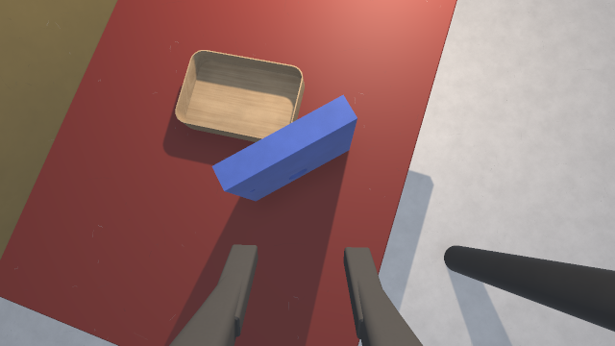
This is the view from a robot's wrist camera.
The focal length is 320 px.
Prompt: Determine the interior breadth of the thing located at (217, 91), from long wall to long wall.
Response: 0.12 m

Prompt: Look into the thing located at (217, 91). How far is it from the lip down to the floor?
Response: 0.03 m

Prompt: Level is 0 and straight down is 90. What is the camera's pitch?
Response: 80°

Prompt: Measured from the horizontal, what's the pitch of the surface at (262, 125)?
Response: 0°

